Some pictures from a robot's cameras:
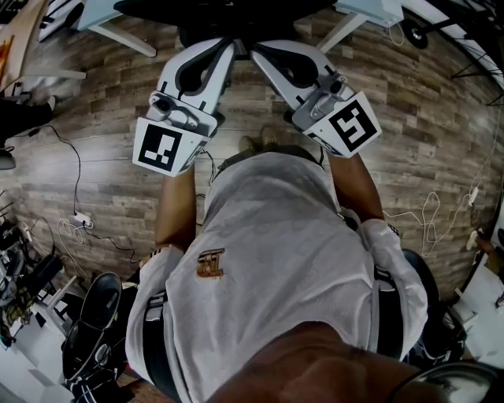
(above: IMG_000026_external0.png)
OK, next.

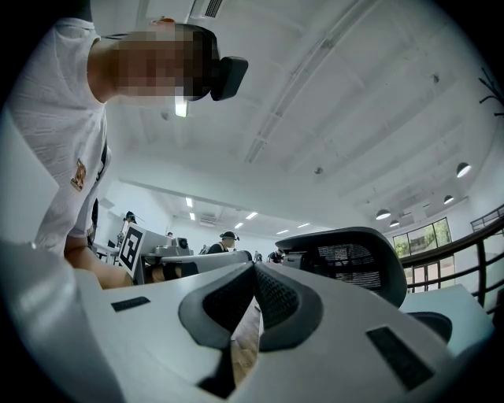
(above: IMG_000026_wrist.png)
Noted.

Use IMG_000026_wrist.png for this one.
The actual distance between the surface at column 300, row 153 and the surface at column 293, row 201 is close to 4.8 ft.
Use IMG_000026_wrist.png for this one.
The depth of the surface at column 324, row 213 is 12.8 ft.
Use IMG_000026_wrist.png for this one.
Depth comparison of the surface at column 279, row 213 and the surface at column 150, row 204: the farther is the surface at column 150, row 204.
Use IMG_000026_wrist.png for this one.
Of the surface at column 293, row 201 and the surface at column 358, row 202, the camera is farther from the surface at column 358, row 202.
